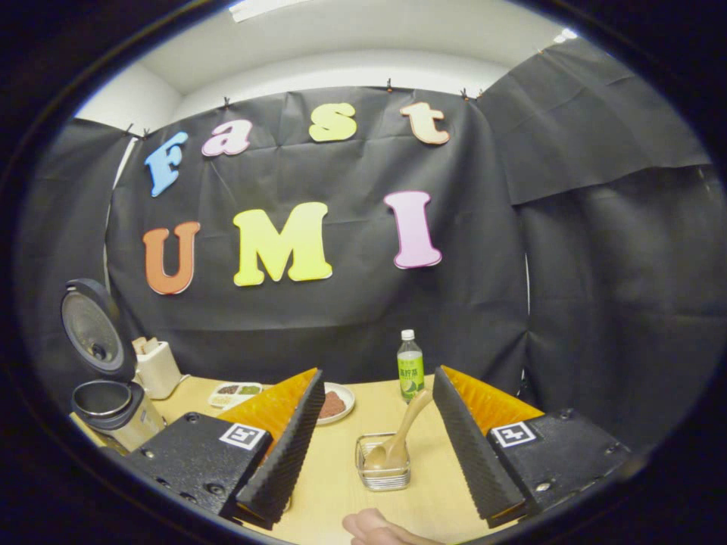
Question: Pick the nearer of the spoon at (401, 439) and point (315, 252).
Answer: the spoon at (401, 439)

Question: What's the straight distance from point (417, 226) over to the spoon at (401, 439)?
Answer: about 0.727m

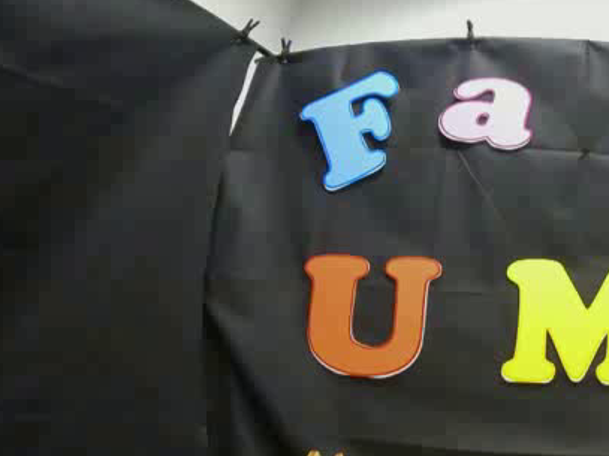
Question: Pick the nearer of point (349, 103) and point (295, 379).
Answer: point (295, 379)

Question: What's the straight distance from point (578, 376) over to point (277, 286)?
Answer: about 0.676m

